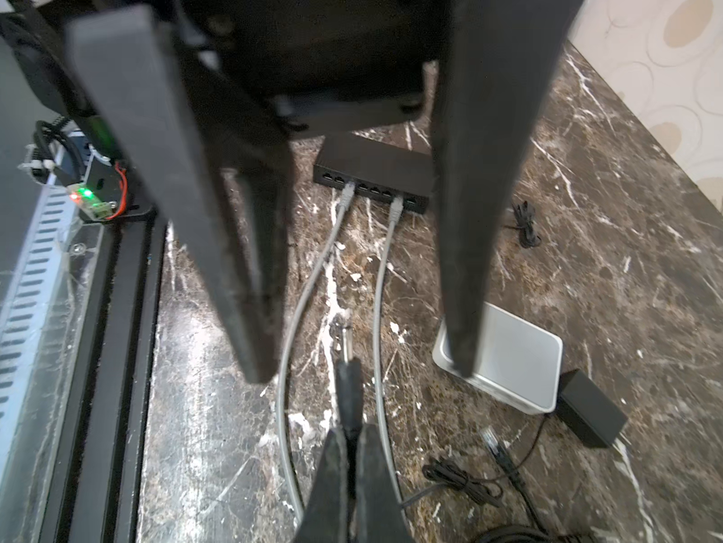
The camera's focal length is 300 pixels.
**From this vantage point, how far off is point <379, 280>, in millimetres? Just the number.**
312

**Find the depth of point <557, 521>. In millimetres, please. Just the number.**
244

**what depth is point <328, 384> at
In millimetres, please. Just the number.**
268

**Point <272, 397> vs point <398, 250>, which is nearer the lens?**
point <272, 397>

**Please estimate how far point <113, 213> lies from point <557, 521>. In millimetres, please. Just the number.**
476

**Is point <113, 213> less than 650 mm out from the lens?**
Yes.

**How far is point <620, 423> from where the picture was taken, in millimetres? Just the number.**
258

